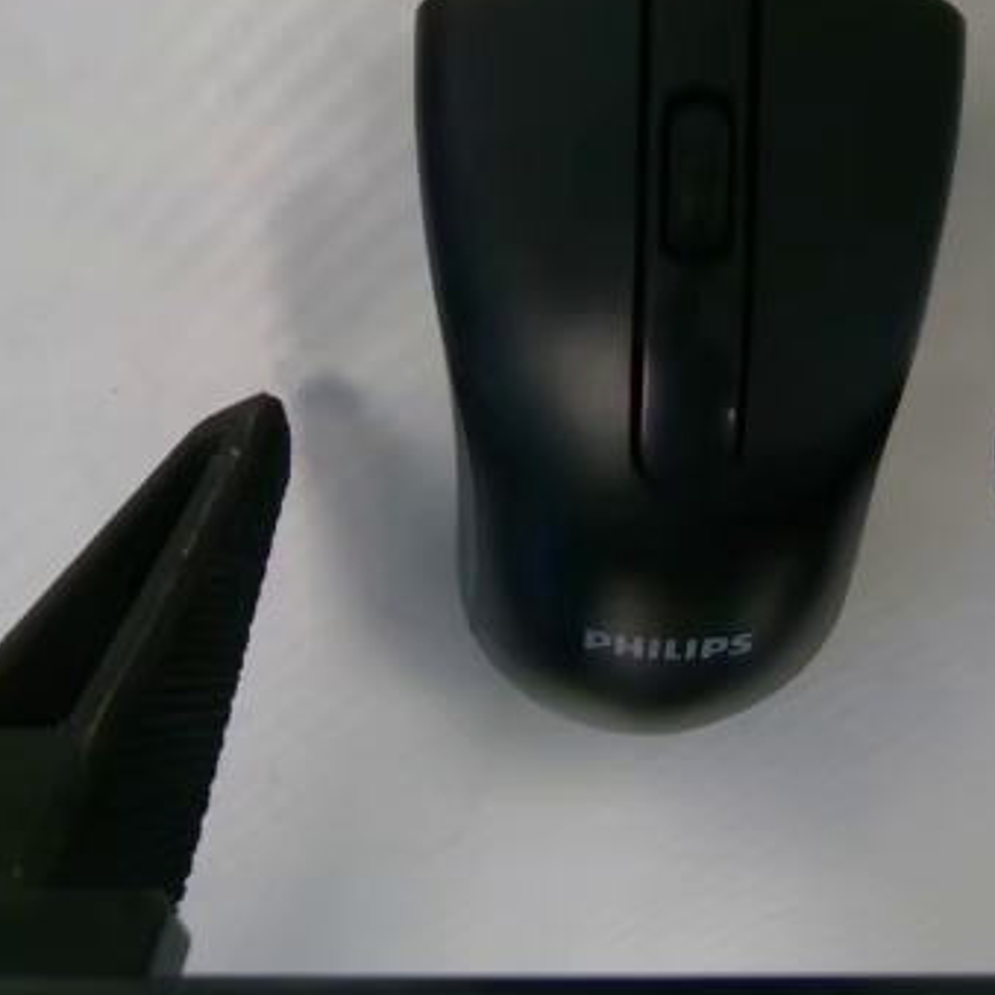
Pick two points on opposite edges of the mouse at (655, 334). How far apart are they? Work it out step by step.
Real span ≈ 5.3 cm
Edges: (441, 334), (917, 334)
Span in pixels = 917 − 441 = 476 px
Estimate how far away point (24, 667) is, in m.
0.080
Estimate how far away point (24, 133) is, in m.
0.122
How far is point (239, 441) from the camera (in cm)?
10.9
